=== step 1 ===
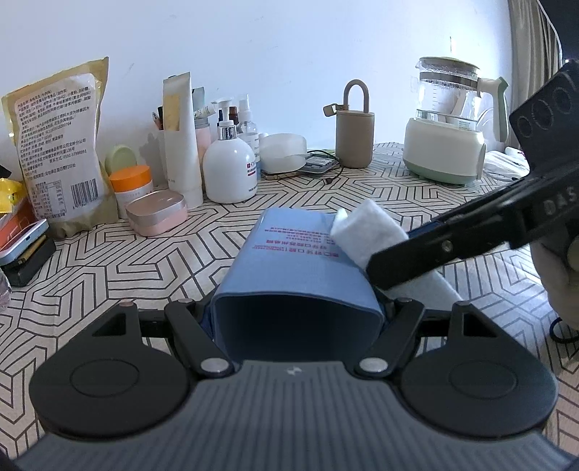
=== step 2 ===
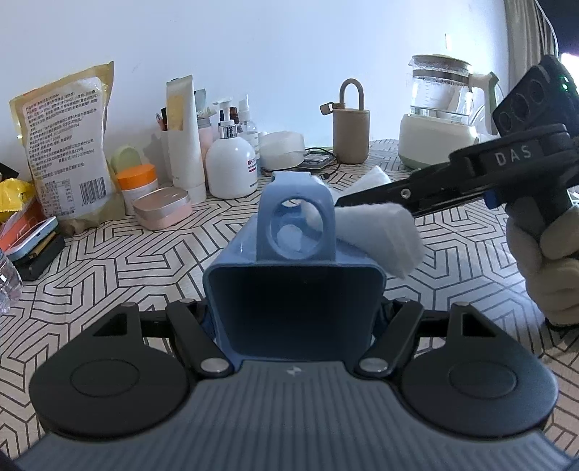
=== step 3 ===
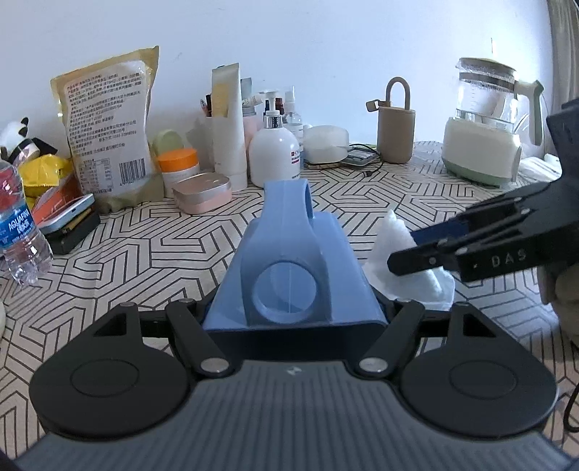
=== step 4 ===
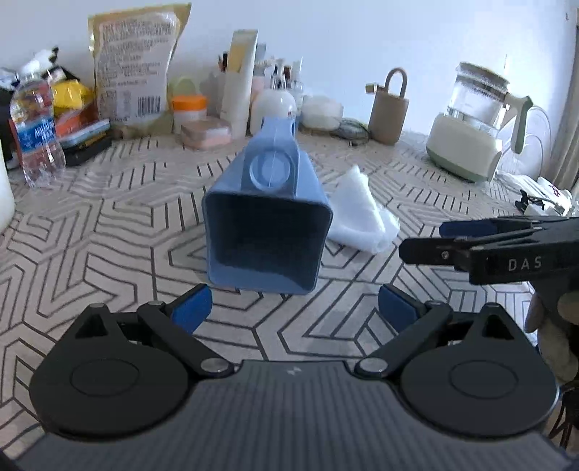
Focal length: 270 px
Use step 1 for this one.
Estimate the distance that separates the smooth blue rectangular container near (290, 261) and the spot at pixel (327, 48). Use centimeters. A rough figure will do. approximately 61 centimeters
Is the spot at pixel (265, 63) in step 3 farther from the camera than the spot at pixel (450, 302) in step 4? yes
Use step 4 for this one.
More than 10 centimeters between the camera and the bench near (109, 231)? yes
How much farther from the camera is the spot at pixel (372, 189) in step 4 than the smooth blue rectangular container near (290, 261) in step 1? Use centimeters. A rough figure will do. 22 centimeters
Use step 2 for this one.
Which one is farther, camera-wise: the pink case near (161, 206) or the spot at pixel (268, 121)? the spot at pixel (268, 121)
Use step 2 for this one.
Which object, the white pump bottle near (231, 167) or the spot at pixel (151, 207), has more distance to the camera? the white pump bottle near (231, 167)
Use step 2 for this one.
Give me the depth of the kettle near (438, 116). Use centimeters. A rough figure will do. approximately 42 centimeters
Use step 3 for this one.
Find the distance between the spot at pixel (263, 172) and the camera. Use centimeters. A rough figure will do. approximately 38 centimeters
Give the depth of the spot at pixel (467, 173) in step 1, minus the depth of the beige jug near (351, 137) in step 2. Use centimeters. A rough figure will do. -10 centimeters
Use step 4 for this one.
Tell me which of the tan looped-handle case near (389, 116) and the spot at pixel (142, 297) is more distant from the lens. the tan looped-handle case near (389, 116)
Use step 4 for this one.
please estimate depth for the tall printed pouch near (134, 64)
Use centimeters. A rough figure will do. approximately 31 centimeters
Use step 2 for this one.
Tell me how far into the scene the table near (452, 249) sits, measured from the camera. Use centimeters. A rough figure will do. approximately 25 centimeters
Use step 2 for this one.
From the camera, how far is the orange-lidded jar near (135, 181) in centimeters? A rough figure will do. approximately 33 centimeters
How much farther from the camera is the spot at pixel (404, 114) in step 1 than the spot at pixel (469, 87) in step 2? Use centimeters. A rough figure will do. 39 centimeters
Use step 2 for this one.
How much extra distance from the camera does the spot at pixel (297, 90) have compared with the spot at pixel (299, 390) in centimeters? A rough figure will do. approximately 51 centimeters
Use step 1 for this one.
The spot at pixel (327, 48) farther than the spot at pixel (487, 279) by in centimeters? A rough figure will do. approximately 33 centimeters
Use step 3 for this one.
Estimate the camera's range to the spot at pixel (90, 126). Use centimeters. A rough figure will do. approximately 28 centimeters
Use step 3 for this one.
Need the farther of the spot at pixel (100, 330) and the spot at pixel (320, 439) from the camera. the spot at pixel (100, 330)
